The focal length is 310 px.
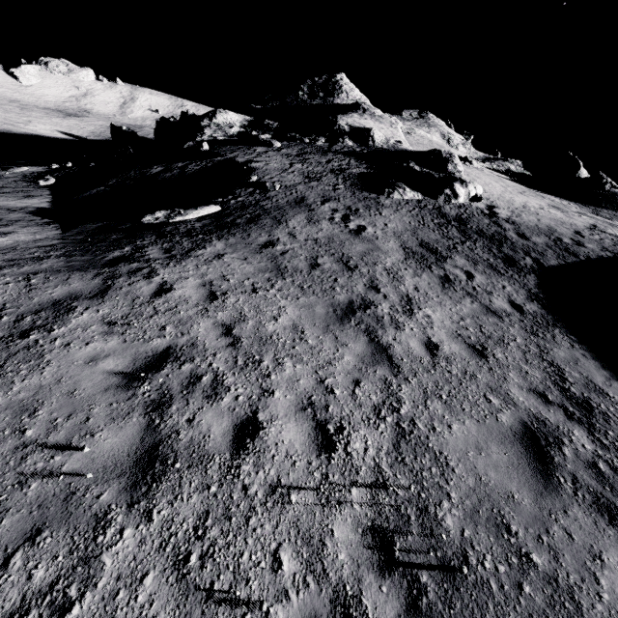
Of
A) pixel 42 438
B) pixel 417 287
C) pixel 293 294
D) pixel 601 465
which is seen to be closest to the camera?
pixel 42 438

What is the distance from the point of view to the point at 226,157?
20797 mm

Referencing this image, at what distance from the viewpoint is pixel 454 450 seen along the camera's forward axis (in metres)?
4.27

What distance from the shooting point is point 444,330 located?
6.99 meters

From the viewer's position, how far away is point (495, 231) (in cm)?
1458

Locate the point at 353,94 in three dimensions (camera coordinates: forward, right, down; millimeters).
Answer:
(42094, 6117, -29268)

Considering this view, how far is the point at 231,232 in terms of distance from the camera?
35.0ft

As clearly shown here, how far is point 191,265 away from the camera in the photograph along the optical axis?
8.06m

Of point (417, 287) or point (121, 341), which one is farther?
point (417, 287)

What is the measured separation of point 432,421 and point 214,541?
3277 millimetres

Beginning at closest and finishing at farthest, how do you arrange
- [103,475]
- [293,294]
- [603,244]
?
[103,475]
[293,294]
[603,244]

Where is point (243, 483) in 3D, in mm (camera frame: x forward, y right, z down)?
(3502, -739, 1975)

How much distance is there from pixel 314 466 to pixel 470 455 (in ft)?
7.17

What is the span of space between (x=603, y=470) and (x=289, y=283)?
21.5ft

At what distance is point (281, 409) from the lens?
445 cm

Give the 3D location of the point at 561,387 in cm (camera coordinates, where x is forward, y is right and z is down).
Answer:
(578, 472, 147)

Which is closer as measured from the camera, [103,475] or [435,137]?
[103,475]

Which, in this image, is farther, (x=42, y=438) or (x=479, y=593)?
(x=42, y=438)

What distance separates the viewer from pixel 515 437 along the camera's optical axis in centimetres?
459

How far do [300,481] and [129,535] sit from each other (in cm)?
175

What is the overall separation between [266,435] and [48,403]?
9.36 ft

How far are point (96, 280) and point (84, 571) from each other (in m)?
5.63

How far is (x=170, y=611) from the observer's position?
8.39 ft
